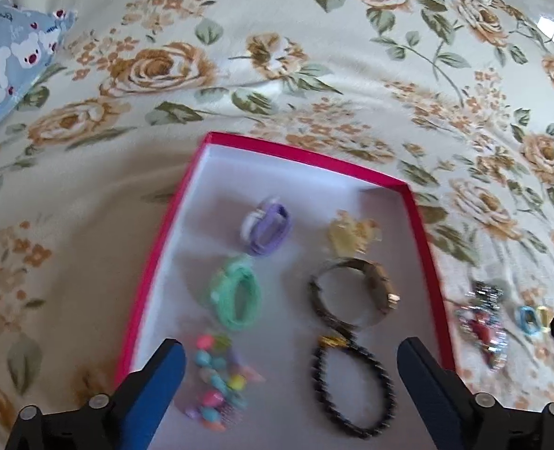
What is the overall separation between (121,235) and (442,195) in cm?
37.0

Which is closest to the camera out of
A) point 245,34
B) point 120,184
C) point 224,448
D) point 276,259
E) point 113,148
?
point 224,448

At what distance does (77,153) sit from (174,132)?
122 millimetres

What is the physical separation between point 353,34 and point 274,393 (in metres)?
0.522

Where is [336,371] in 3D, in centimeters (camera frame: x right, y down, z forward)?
(3.9, 9.5, 16.9)

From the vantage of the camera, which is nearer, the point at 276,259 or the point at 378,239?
the point at 276,259

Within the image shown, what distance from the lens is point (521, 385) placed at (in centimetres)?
16.8

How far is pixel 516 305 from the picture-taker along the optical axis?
9.49 inches

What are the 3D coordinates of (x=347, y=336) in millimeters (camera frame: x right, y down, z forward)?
(48, 75, 183)

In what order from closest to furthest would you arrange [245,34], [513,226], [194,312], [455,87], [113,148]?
[194,312], [113,148], [513,226], [245,34], [455,87]

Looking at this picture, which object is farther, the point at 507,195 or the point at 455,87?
the point at 455,87

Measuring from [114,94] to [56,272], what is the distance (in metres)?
0.299

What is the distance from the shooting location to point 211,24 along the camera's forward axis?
0.375 metres

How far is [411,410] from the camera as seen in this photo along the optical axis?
0.154 m

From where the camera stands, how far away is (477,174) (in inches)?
16.02

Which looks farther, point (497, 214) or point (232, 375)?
point (497, 214)

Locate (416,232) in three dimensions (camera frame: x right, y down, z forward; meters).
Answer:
(0.132, 0.004, 0.253)

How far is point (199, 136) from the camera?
1.036 feet

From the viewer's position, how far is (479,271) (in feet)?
0.878

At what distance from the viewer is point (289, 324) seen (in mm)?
186

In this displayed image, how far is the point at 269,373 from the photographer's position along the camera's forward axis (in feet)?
0.527

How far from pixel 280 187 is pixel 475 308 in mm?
228

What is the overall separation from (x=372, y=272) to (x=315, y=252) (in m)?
0.049
